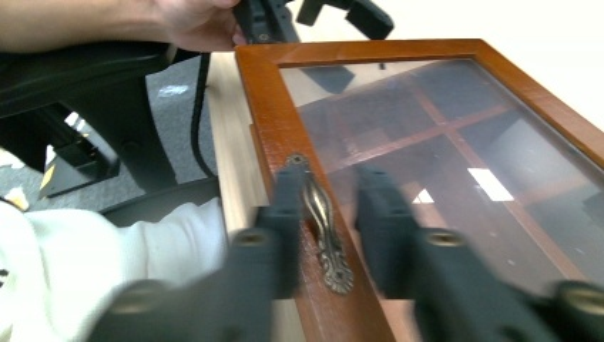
[request] Is there a brass handle in this image?
[reply] yep
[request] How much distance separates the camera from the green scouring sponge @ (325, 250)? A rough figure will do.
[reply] not in frame
